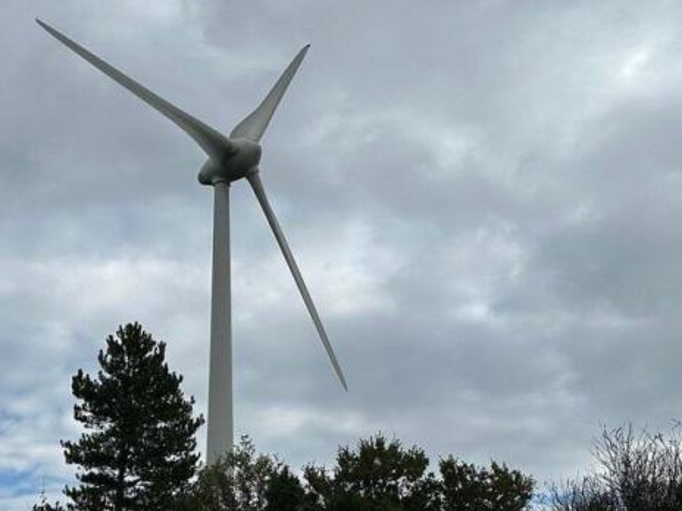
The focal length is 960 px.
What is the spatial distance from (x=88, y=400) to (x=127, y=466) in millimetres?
4089

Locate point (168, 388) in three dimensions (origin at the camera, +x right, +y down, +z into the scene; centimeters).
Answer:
(-900, 693, 4955)

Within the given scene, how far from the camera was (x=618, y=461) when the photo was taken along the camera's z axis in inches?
1011

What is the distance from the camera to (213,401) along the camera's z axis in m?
41.9

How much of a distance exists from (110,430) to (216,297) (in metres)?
9.70

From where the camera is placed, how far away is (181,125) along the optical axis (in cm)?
4641

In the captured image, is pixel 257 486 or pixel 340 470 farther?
pixel 340 470

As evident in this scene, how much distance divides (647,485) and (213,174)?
28.5m

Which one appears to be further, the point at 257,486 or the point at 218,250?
the point at 218,250

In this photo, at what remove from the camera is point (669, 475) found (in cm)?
2482

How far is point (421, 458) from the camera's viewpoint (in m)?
71.6

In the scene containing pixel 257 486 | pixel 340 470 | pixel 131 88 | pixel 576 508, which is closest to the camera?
pixel 576 508

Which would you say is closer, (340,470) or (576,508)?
(576,508)

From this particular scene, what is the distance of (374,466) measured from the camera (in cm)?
6947

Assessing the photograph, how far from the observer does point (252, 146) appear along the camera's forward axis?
47025mm

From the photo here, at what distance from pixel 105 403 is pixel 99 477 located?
3831mm

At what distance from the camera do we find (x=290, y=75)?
51.3 metres

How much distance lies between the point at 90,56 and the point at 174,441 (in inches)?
760

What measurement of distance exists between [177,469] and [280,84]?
20.5 metres

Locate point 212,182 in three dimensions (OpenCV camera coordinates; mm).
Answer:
(-6439, -3642, 47630)

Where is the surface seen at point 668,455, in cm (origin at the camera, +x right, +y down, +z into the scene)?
(863, 530, 2573)

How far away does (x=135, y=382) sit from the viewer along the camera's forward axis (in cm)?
4898

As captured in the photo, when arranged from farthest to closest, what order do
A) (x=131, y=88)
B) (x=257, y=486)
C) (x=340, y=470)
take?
(x=340, y=470), (x=131, y=88), (x=257, y=486)
